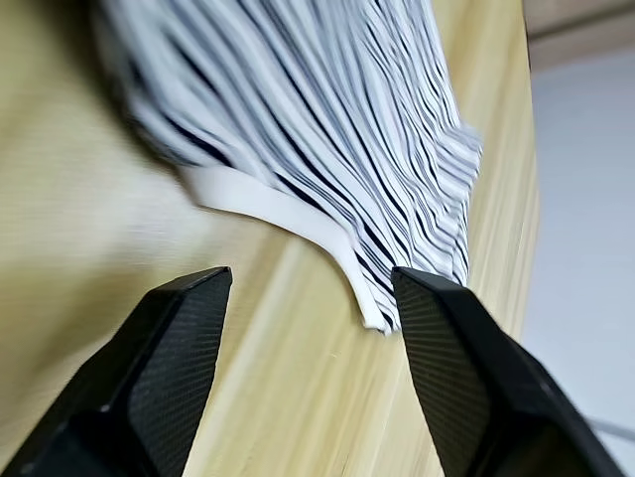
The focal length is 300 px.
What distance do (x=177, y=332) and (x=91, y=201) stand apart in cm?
5.5

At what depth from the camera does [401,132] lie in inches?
8.83

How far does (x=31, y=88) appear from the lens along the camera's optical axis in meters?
0.079

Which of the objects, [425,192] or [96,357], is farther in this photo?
[425,192]

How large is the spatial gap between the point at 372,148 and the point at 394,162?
0.031m

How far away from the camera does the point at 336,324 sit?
18.5 centimetres

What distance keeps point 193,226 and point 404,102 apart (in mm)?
191

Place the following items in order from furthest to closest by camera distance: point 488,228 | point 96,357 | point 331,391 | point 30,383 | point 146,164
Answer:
point 488,228 → point 331,391 → point 146,164 → point 30,383 → point 96,357

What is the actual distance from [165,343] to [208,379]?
33 millimetres

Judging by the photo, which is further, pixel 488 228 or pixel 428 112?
pixel 488 228

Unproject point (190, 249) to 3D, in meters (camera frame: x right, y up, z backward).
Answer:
(-0.047, 0.002, -0.112)

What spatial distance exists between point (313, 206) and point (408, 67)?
0.155 metres

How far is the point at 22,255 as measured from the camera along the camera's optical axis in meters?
0.079

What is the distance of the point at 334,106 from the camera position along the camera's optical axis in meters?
0.160

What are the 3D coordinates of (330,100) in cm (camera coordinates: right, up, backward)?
(0.8, 8.1, -15.7)

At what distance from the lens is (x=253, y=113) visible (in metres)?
0.123

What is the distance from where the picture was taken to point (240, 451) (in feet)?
0.445

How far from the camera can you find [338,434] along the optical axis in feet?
0.636

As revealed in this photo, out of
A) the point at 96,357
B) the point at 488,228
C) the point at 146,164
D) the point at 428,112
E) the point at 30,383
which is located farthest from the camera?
the point at 488,228

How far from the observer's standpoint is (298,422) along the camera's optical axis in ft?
0.539

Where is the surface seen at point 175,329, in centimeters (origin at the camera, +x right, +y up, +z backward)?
(-3.1, -1.6, -6.5)

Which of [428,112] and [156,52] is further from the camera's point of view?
[428,112]

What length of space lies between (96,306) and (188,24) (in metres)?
0.096
